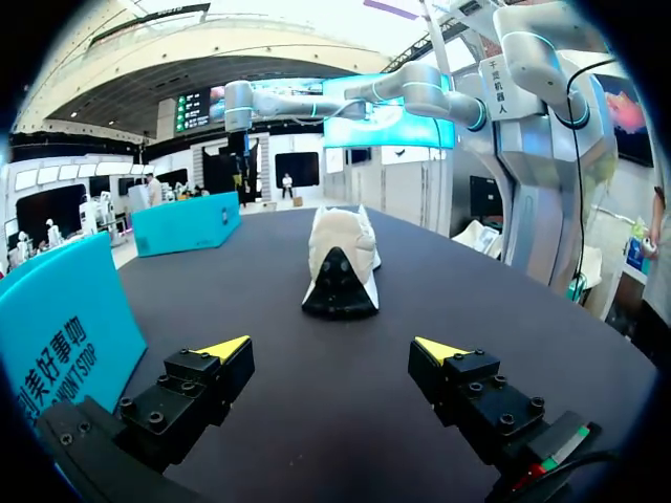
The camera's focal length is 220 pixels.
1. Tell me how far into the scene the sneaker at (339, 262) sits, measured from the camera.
It's roughly 22.6 cm from the lens.
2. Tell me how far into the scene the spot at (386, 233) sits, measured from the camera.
It's roughly 64.7 cm from the lens.
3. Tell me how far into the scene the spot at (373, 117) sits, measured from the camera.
It's roughly 145.3 cm from the lens.
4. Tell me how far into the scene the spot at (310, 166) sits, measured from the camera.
It's roughly 612.1 cm from the lens.
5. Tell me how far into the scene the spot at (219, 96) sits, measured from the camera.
It's roughly 440.6 cm from the lens.
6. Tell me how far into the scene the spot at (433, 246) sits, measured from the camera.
It's roughly 51.4 cm from the lens.
